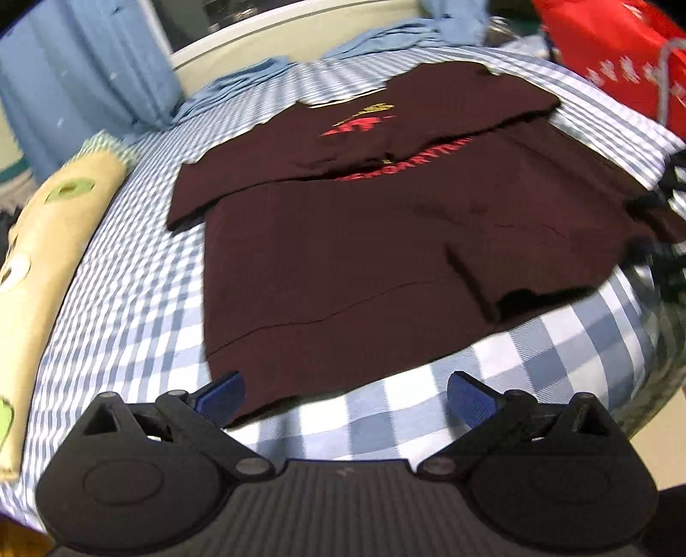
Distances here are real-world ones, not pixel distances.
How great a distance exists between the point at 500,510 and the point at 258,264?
25.3 centimetres

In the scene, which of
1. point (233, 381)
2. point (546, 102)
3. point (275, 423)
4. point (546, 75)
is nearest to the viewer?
point (233, 381)

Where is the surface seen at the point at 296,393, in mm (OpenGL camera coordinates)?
(-32, -59, -190)

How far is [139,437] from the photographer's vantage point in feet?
0.199

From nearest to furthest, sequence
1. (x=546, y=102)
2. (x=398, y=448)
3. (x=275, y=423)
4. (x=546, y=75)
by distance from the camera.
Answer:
(x=398, y=448) → (x=275, y=423) → (x=546, y=102) → (x=546, y=75)

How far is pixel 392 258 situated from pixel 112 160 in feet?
3.059

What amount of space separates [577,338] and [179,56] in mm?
1600

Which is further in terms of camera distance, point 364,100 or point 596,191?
point 364,100

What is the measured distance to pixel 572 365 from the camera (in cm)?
15.3

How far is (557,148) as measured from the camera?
267 mm

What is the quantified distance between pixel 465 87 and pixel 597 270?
1.329ft

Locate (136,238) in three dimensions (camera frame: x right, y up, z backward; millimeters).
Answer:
(-340, 95, -426)

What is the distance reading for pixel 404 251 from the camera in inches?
9.38

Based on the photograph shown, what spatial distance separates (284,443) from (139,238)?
42.1cm

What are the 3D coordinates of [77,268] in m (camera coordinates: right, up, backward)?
(-0.559, 0.061, -0.483)

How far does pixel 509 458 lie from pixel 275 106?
0.818 meters

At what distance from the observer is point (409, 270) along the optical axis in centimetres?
22.7

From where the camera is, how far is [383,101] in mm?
453

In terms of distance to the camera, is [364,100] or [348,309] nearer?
[348,309]

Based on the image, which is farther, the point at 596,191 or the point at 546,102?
the point at 546,102

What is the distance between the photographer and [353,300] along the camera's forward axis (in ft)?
0.731

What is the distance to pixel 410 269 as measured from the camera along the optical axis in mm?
227

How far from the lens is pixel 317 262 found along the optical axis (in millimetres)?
252
